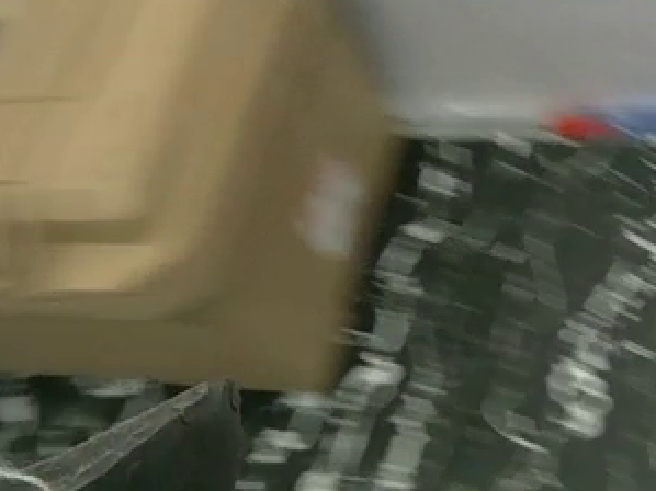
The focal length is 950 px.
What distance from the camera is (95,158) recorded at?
441 mm

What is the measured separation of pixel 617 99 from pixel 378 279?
193mm

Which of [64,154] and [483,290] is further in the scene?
[483,290]

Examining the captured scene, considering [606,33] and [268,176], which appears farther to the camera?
[606,33]

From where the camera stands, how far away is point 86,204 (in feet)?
1.424

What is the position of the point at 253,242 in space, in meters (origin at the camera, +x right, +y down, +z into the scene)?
(-0.035, -0.001, 0.500)

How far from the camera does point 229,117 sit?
0.467 metres

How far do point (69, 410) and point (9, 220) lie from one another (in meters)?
0.250

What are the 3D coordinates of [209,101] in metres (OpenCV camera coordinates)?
(-0.051, -0.065, 0.463)

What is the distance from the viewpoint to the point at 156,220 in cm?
43.4

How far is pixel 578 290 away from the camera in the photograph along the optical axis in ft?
1.793

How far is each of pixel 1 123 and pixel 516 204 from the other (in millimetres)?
292

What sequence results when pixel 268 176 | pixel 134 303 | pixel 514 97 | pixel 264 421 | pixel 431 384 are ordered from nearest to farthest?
pixel 134 303, pixel 268 176, pixel 431 384, pixel 264 421, pixel 514 97

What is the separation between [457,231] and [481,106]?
0.098m

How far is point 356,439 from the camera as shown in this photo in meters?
0.559

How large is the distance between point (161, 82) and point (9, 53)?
9.7 centimetres

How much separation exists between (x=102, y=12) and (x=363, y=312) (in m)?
0.228

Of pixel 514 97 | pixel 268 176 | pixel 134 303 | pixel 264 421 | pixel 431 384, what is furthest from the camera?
pixel 514 97

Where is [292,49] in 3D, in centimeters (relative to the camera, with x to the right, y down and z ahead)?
(-1.6, -10.1, 51.5)

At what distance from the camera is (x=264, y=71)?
1.602 ft

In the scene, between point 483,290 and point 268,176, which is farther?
point 483,290

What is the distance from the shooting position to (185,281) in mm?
446

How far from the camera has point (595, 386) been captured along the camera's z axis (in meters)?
0.508
